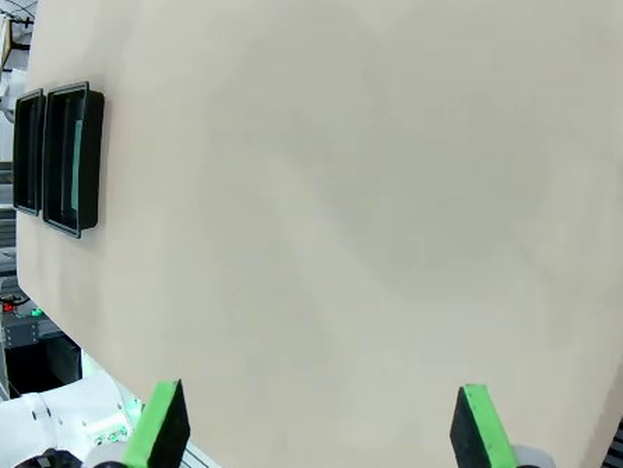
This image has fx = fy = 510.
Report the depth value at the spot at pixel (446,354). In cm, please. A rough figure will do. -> 30
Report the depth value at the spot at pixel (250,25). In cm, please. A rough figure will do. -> 40
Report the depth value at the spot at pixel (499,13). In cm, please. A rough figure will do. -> 26
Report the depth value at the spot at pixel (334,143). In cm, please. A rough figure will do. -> 35
